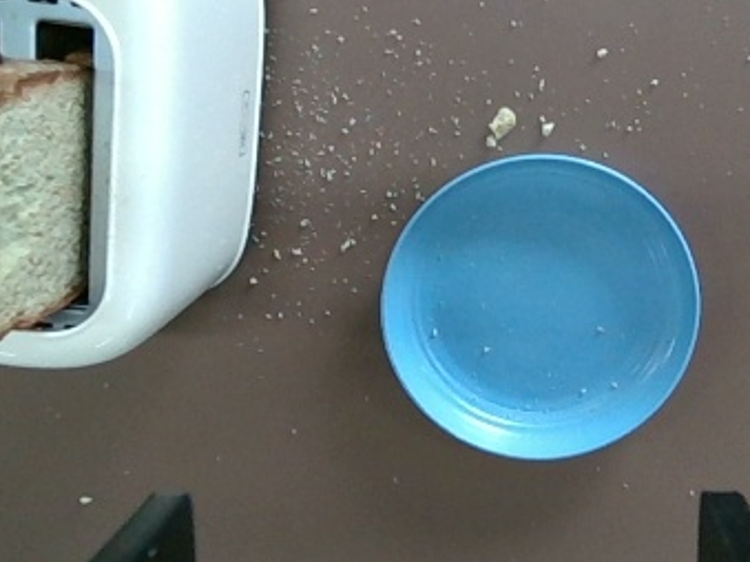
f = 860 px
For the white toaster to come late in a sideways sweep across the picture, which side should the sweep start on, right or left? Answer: right
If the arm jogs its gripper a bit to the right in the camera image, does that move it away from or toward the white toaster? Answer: away from
